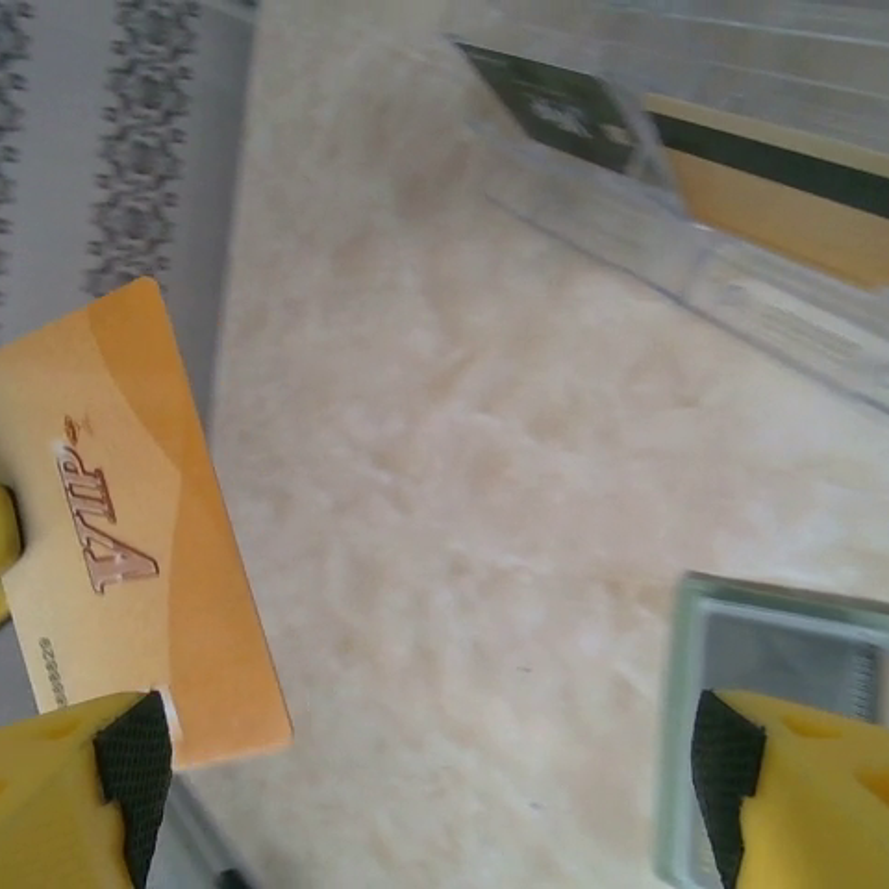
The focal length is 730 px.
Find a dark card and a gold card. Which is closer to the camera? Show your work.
Dark card: pixel (565, 110), depth ≈ 25.0 cm
Gold card: pixel (128, 593), depth ≈ 13.2 cm
Depths: 13.2 < 25.0
Closer: gold card
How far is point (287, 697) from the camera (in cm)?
48.9
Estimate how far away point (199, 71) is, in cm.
68.0
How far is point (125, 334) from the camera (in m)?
0.13
